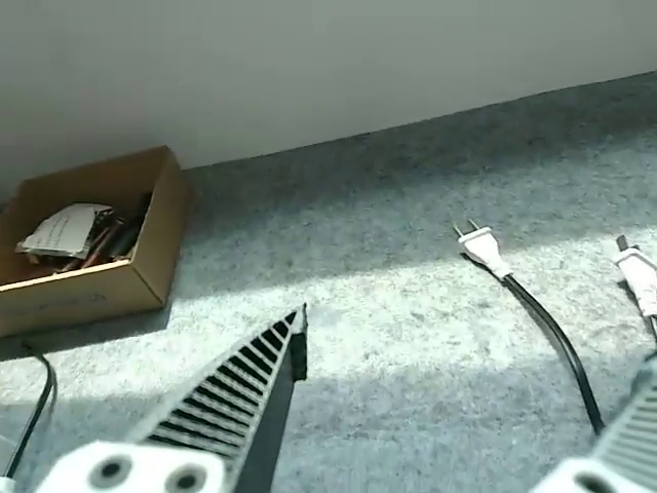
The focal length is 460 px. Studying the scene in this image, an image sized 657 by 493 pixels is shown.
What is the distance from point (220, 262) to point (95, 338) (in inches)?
4.05

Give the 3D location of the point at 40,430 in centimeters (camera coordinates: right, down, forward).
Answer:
(-18.1, 11.5, 29.2)

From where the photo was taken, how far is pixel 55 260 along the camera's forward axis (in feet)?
1.289

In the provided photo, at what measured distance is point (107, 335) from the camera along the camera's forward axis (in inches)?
13.27

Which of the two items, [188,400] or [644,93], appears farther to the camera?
[644,93]

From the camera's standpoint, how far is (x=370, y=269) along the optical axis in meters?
0.323

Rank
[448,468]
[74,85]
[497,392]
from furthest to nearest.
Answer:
[74,85] → [497,392] → [448,468]

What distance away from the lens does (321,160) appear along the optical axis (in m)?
0.431

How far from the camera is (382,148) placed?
1.389ft

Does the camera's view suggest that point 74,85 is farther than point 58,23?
Yes

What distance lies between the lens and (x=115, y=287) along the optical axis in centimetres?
32.4

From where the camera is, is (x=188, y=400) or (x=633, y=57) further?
(x=633, y=57)

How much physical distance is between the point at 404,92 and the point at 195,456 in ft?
1.311

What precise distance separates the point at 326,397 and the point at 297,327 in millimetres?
161

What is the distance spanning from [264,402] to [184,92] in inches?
15.24

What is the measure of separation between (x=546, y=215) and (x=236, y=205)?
250 millimetres

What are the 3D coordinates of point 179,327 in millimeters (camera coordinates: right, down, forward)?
(-105, 56, 327)

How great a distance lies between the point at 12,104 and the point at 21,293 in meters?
0.206

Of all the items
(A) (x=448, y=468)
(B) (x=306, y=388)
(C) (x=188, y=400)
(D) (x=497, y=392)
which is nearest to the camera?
(C) (x=188, y=400)

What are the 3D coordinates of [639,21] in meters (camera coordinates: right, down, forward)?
(0.258, -0.188, 0.382)

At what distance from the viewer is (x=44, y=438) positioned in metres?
0.288

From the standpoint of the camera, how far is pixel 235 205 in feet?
1.354

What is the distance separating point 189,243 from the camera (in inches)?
15.32
